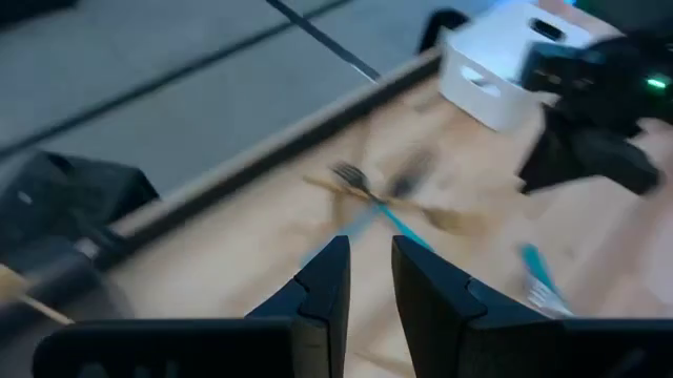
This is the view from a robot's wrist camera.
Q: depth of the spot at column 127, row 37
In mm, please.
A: About 1860mm from the camera.
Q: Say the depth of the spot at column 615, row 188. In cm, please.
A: Looks like 44.3cm.
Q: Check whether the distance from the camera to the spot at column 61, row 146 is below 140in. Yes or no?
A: yes
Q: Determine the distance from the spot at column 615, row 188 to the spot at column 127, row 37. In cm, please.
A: Roughly 225.5cm.
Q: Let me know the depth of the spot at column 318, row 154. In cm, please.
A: It's about 44.0cm away.
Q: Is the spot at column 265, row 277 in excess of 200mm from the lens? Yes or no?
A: yes
